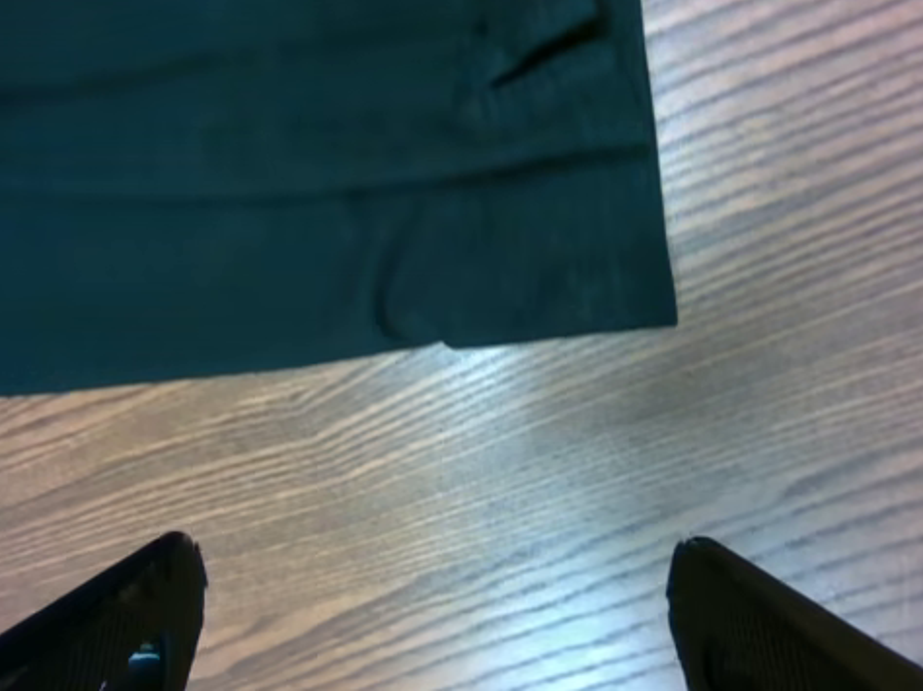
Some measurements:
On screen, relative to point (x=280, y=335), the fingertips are lower.
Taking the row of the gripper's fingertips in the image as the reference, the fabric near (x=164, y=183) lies above it.
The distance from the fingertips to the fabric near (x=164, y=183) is 0.231m.
